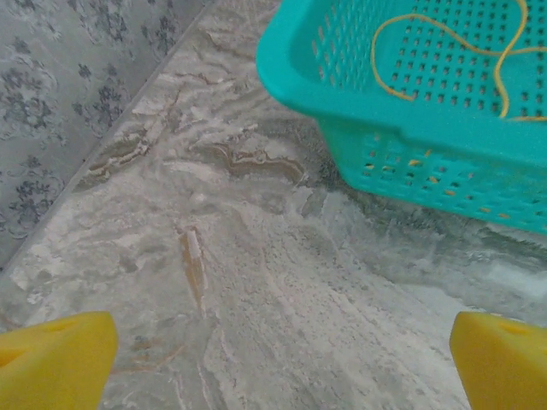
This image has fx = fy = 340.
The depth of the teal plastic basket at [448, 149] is 4.1 inches.
